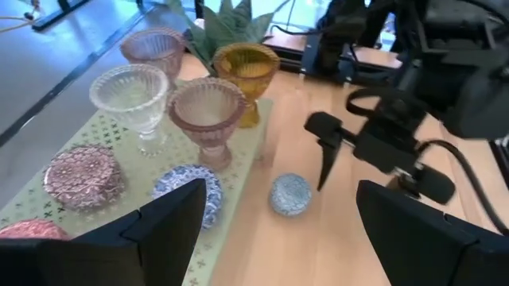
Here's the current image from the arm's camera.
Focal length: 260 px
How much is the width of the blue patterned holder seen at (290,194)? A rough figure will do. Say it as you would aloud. Six centimetres
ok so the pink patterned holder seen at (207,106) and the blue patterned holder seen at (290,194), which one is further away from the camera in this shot The blue patterned holder
